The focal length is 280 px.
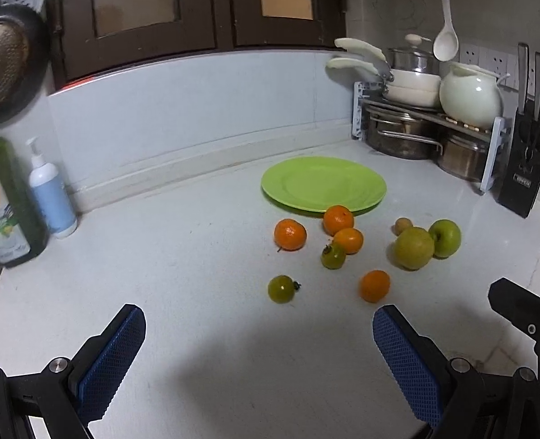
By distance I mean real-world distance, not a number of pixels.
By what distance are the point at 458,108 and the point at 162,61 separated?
610mm

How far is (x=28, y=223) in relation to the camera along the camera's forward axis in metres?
0.33

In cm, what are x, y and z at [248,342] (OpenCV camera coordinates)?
(-2.0, 11.4, 23.9)

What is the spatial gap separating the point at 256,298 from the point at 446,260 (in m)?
0.25

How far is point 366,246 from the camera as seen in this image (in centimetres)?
34.9

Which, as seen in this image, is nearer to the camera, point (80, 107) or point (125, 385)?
point (125, 385)

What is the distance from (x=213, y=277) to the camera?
0.31 m

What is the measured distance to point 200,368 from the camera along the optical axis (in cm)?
21.4

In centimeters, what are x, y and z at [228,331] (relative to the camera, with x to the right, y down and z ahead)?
(-3.9, 10.8, 24.9)

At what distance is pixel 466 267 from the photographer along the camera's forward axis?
0.975 ft

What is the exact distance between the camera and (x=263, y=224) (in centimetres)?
40.1

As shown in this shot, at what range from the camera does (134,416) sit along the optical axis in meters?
0.17

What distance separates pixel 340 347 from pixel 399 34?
30.37 inches

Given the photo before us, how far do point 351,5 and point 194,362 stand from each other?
2.891 ft

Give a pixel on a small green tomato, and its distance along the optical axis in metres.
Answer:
(281, 289), 0.269 metres

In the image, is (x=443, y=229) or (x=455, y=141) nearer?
(x=443, y=229)

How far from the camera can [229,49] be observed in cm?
54.5

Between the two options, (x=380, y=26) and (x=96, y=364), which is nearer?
(x=96, y=364)
